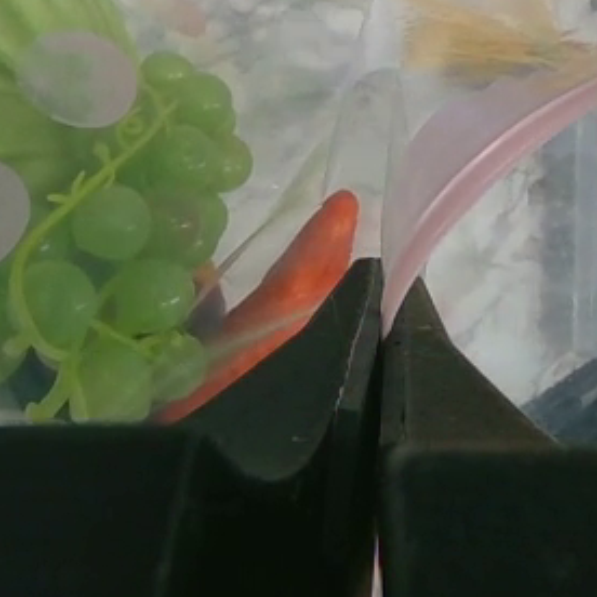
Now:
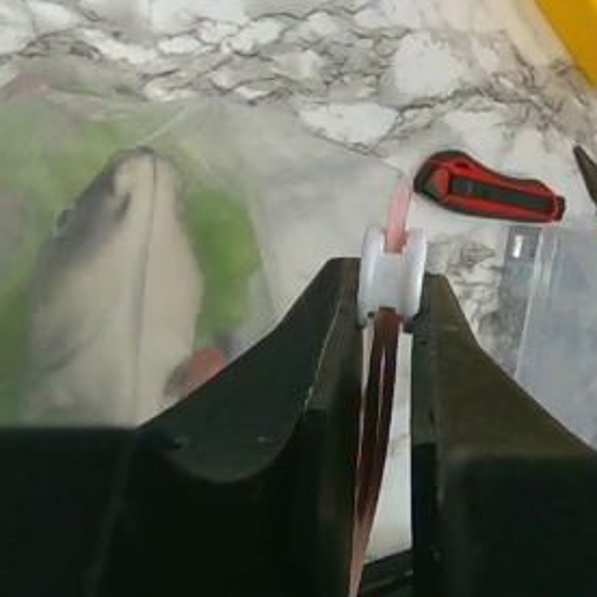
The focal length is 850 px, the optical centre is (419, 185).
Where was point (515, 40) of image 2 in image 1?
out of view
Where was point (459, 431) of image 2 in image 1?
on the gripper
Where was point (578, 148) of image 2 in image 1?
out of view
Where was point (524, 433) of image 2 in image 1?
on the gripper
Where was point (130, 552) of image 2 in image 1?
on the gripper
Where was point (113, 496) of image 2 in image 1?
on the gripper
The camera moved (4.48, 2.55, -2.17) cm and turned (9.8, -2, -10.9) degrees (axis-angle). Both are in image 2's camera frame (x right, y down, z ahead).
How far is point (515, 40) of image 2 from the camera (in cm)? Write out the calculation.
Same point in image 1: out of view, so can't triangulate
Depth: about 63.4 cm
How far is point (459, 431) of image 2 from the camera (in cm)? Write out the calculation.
Same point in image 1: it moves with the camera, so can't triangulate
Depth: about 7.8 cm
